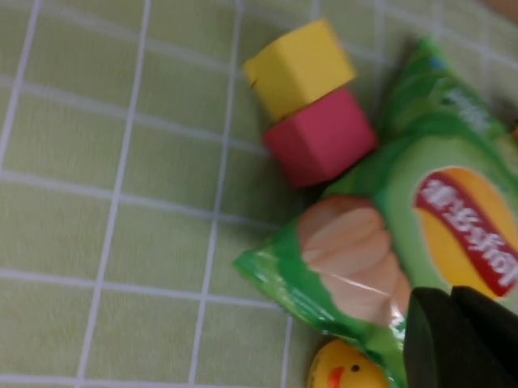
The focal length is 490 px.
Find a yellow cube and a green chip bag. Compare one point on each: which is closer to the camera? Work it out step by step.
Yellow cube: pixel (304, 65), depth ≈ 23.8 cm
Green chip bag: pixel (422, 214), depth ≈ 21.4 cm
Depths: 21.4 < 23.8
Answer: green chip bag
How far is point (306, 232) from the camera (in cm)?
20.3
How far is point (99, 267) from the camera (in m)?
0.21
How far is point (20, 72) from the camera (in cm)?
21.0
